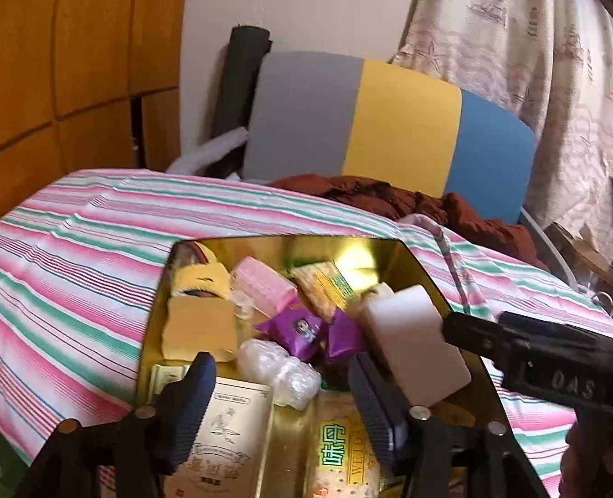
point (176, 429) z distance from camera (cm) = 6.1
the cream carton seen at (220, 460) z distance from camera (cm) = 11.4
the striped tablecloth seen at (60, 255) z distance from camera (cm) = 30.0
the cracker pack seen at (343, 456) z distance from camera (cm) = 14.5
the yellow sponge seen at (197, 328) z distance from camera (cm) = 21.0
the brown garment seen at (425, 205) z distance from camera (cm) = 81.5
